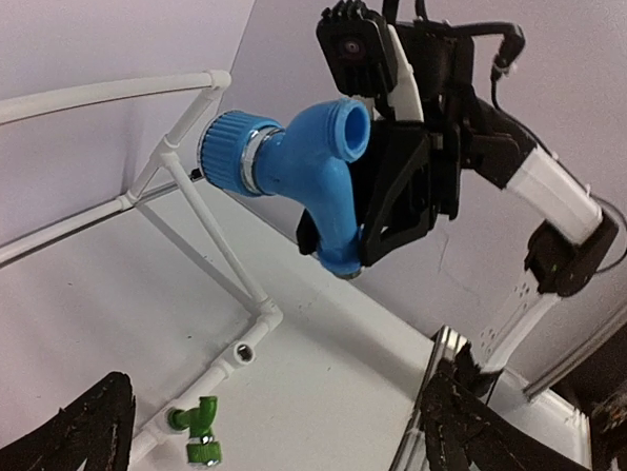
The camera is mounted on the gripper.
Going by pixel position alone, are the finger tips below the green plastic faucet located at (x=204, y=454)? No
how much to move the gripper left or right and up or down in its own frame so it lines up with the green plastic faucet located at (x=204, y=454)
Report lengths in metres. 0.081 m left; 0.275 m down
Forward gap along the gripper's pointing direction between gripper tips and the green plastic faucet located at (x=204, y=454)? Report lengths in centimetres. 10.9 cm
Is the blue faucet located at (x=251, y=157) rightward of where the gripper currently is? No
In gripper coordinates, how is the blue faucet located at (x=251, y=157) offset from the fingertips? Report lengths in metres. 0.013 m left; 0.043 m up; 0.083 m forward
